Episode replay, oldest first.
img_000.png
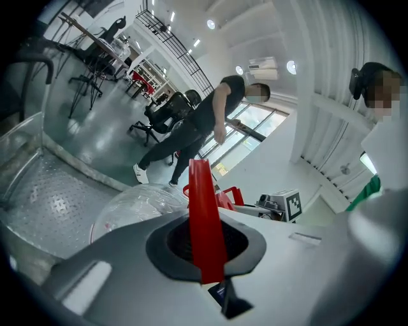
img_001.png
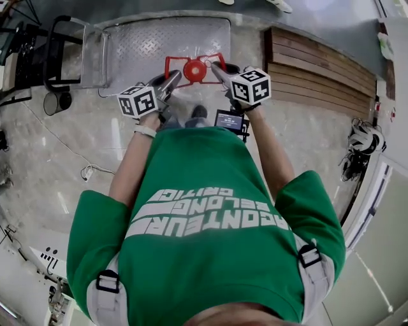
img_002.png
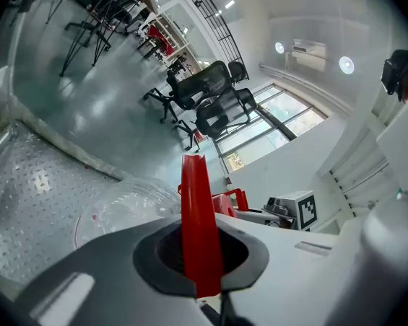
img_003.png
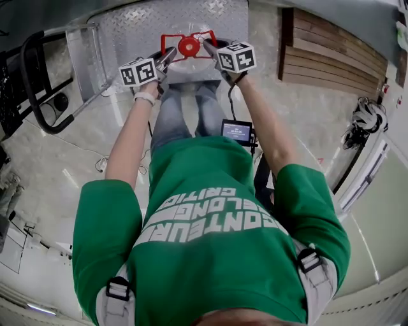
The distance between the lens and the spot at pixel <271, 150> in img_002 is 11 feet.
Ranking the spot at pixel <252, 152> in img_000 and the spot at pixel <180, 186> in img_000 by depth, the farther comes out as the spot at pixel <252, 152> in img_000.
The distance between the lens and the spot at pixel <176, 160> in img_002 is 4 feet.
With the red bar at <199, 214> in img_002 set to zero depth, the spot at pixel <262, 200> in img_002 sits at 8 feet.
